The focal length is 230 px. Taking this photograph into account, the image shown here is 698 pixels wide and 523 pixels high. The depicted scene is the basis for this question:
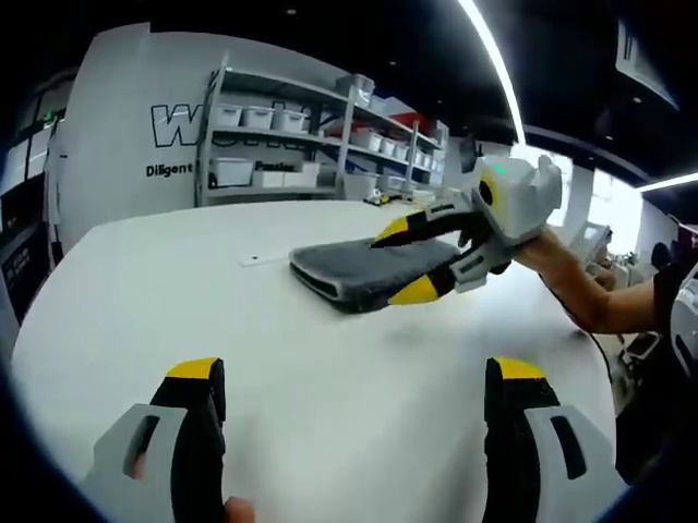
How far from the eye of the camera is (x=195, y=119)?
163.4cm

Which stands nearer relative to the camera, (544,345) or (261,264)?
(544,345)

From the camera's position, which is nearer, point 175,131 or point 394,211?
point 394,211

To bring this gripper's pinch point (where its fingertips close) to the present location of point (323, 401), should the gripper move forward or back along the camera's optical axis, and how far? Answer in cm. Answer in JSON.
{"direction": "forward", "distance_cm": 2.5}

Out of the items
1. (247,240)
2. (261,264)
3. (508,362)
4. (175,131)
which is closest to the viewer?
(508,362)

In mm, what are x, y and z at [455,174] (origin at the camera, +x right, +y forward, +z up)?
(2538, 5118, 2165)

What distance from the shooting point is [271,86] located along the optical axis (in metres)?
1.789

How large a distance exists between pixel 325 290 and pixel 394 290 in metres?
0.089

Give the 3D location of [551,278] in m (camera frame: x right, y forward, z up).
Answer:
(0.229, 0.195, -0.020)

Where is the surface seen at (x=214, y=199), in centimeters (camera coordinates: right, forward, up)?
(-149.3, 209.0, 65.6)

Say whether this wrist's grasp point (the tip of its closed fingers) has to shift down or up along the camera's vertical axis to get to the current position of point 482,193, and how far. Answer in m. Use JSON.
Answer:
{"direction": "up", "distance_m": 0.111}

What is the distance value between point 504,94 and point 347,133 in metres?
2.898

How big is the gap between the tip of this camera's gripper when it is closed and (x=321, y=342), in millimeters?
99

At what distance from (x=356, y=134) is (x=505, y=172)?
327.1cm

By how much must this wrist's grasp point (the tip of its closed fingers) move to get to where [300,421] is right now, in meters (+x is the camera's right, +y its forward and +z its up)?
(-0.034, 0.005, -0.060)

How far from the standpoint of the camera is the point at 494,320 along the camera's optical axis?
0.283 m

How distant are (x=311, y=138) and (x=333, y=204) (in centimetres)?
143.2

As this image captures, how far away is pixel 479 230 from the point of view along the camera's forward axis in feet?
0.743

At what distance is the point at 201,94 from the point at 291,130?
116.5cm

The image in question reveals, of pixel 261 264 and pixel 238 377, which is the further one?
pixel 261 264

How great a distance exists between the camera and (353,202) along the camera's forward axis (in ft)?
4.244

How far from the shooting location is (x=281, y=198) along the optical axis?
106.95 inches

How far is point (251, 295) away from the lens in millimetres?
269

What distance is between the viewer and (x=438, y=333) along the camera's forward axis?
0.247 metres

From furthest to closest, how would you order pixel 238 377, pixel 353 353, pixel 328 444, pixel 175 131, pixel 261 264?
pixel 175 131
pixel 261 264
pixel 353 353
pixel 238 377
pixel 328 444

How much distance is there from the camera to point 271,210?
78.1 cm

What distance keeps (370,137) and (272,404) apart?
318.6cm
